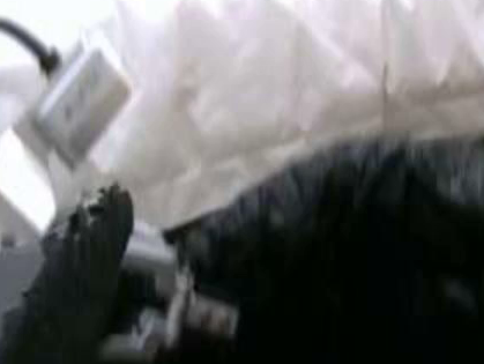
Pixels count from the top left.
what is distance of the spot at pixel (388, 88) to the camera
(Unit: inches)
26 in
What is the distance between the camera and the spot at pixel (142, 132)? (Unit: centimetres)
61 cm
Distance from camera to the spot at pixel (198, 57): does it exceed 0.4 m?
yes
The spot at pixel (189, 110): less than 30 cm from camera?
no
